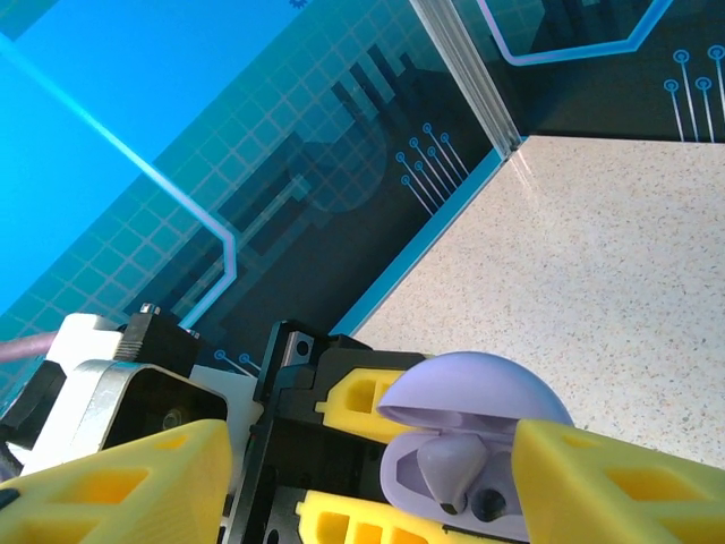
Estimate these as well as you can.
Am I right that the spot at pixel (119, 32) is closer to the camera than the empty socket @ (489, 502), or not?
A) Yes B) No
B

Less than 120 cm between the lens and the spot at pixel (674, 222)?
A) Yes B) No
A

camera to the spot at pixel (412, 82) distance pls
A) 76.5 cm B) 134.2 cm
A

